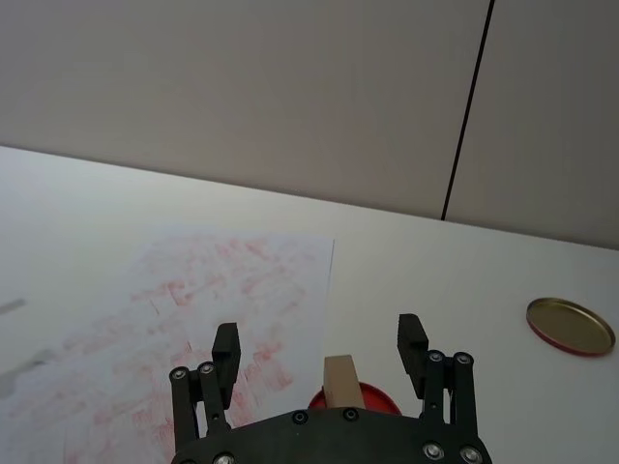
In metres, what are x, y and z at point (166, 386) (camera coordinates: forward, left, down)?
(0.270, 0.100, 0.110)

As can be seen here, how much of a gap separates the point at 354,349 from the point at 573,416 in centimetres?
15.6

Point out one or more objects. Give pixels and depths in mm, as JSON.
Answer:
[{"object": "stamp", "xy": [339, 379], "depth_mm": 232}]

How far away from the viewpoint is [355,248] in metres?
0.425

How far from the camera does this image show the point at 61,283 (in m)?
0.360

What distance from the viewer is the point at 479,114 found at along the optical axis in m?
0.414

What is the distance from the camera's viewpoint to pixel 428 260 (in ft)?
1.340

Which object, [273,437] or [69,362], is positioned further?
[69,362]

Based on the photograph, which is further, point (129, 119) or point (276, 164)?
point (129, 119)

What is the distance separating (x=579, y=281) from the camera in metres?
0.383

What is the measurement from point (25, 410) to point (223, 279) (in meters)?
0.177

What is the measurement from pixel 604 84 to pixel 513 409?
319mm

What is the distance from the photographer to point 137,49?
1.652 feet

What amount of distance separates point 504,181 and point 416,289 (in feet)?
0.598

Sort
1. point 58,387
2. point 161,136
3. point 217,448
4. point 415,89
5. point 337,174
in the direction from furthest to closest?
point 161,136 → point 337,174 → point 415,89 → point 58,387 → point 217,448

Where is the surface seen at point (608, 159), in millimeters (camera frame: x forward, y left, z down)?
(394, -315, -76)

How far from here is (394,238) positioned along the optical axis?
1.457 ft

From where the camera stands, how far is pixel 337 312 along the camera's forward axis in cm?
34.1
